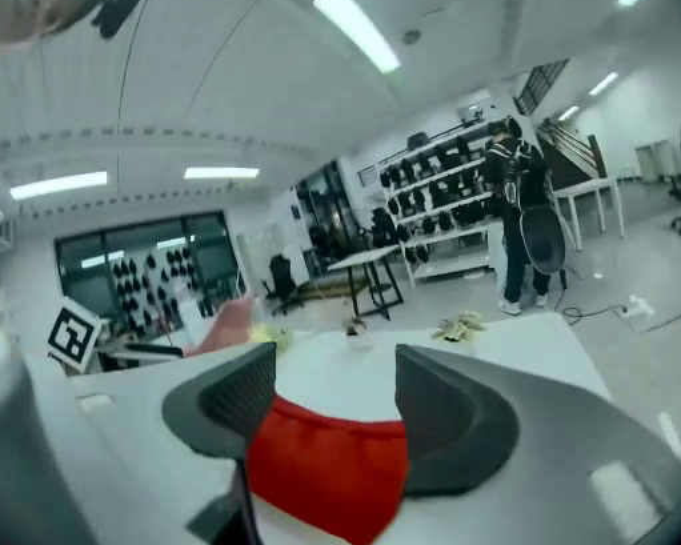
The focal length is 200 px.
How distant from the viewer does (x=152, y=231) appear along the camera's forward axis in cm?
313.5

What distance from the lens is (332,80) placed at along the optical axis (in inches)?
71.76

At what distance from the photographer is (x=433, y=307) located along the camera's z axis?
230.6 centimetres

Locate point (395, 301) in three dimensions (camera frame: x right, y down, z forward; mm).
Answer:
(747, 408, 2730)

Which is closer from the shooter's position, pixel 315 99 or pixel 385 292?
pixel 315 99

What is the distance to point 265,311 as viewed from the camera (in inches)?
169.07

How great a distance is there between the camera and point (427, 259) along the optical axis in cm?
284.5

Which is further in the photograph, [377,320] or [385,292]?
[385,292]

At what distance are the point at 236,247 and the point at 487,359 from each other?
4.888 meters

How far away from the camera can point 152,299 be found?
298.7cm

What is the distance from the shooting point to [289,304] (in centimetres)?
437.2

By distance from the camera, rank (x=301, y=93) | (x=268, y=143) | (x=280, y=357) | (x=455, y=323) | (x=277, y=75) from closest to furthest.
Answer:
(x=455, y=323), (x=280, y=357), (x=277, y=75), (x=301, y=93), (x=268, y=143)

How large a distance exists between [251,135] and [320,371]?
3261 mm

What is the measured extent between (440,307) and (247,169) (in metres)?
3.412

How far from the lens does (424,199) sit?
2.606 meters

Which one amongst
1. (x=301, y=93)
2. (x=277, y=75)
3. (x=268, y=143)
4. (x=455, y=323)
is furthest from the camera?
(x=268, y=143)

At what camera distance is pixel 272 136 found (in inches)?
104.88

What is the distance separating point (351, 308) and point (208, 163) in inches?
132.77

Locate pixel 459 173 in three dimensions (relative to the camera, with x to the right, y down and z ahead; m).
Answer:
(1.606, -1.272, 2.281)

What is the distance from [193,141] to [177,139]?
21.5 cm

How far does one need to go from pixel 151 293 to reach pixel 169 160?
2.533 metres

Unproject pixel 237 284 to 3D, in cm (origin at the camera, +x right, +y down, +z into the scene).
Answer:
(-244.8, 32.8, 449.7)
